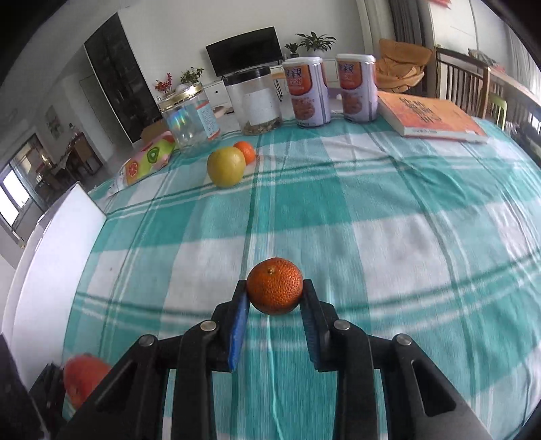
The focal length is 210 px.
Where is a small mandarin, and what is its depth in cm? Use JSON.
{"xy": [275, 285], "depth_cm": 10.0}
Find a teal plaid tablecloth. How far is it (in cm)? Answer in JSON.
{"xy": [372, 220], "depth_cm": 17.5}
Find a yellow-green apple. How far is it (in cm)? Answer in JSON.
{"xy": [226, 167], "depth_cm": 22.8}
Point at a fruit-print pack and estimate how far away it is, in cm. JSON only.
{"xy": [145, 162], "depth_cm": 34.3}
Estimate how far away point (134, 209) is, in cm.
29.6
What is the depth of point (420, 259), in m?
0.139
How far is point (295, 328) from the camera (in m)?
0.134
